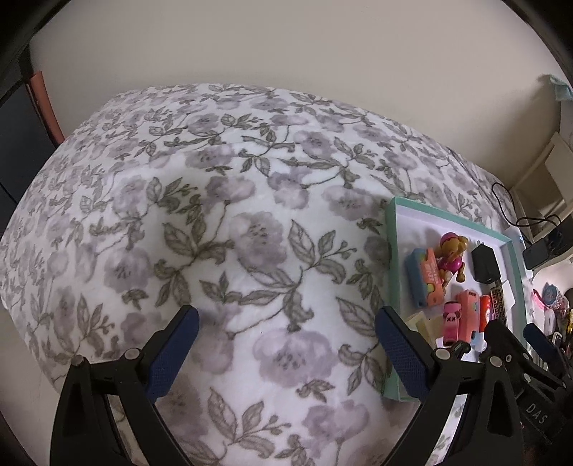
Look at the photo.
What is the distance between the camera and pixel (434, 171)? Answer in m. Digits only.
0.324
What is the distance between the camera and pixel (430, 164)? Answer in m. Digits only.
0.332
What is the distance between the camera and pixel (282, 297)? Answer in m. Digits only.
0.208
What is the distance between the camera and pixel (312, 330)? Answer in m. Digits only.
0.195
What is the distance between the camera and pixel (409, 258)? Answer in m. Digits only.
0.221
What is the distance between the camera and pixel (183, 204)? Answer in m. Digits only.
0.247
